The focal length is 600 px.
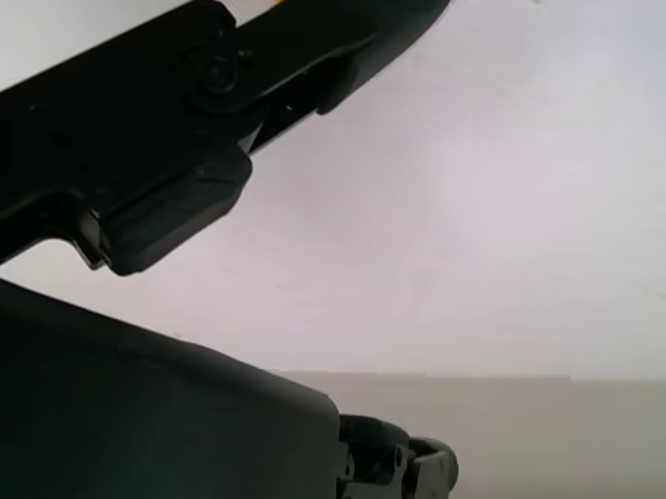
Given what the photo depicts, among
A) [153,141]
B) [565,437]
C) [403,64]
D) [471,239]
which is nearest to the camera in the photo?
[153,141]

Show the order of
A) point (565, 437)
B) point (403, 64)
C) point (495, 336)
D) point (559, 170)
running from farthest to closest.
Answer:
1. point (565, 437)
2. point (495, 336)
3. point (559, 170)
4. point (403, 64)

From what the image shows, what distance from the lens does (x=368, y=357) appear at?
0.667m

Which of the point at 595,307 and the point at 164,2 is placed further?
the point at 595,307

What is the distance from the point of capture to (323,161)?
0.371 m

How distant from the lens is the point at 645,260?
50.2 centimetres

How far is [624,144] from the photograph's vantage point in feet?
1.213

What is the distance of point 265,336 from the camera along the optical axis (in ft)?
1.995

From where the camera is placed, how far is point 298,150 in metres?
0.360

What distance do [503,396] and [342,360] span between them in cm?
56.9

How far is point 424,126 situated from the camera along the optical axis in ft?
1.137

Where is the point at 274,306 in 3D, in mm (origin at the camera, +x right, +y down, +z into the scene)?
(-55, 52, 549)

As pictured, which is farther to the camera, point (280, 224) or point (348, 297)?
point (348, 297)

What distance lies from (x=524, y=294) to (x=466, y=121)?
0.247 meters

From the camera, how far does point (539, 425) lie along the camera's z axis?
3.769ft

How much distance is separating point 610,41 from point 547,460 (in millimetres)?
971

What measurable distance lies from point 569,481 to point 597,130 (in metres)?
0.915

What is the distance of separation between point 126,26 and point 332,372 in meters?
0.510

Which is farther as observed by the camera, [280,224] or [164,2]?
[280,224]

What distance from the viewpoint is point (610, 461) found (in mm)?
1121

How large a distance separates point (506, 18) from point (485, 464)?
953 millimetres

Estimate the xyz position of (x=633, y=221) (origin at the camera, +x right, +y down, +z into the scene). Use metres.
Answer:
(0.218, -0.020, 0.446)

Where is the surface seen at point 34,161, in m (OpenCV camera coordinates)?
(-0.038, -0.011, 0.073)
